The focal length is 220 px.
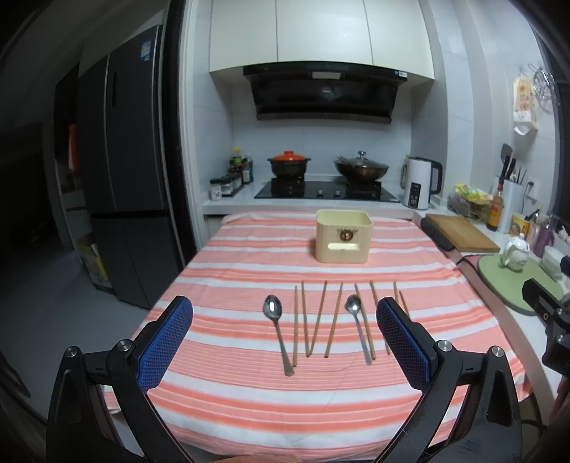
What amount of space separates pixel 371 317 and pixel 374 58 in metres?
1.186

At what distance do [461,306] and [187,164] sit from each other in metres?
1.121

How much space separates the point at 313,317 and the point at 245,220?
602mm

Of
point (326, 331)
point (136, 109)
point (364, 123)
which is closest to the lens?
point (326, 331)

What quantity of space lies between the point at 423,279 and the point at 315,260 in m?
0.331

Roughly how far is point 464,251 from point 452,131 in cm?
70.4

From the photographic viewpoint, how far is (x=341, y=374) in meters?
0.309

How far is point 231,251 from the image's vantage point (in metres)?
0.715

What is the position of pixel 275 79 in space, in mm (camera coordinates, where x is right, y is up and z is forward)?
(-42, 887, 1021)

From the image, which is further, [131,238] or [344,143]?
[344,143]

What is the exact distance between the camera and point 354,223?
0.701m

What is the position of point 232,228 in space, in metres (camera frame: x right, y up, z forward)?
(-0.208, 0.028, 0.891)

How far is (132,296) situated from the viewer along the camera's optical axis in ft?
4.436

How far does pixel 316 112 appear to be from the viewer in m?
1.219

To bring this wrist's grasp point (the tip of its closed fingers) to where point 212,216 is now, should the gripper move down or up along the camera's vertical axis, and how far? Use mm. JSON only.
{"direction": "up", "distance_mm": 130}

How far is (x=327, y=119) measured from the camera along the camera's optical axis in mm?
1300

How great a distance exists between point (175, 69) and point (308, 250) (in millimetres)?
973

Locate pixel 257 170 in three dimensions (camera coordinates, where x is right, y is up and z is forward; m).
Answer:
(-0.181, 0.458, 1.506)

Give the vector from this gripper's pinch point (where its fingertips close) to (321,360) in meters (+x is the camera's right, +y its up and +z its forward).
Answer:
(0.069, -0.187, 0.212)

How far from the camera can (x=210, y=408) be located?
25.0 cm

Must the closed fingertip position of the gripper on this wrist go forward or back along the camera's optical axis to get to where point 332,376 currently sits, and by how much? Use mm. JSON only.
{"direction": "forward", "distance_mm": 177}

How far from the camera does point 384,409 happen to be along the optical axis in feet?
0.764

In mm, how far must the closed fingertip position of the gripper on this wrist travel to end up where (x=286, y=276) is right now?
460

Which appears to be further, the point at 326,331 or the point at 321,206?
the point at 321,206

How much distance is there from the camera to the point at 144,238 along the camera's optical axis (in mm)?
1089

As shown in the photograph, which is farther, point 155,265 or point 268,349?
point 155,265

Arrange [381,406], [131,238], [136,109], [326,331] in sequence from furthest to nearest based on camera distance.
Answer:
[131,238]
[136,109]
[326,331]
[381,406]
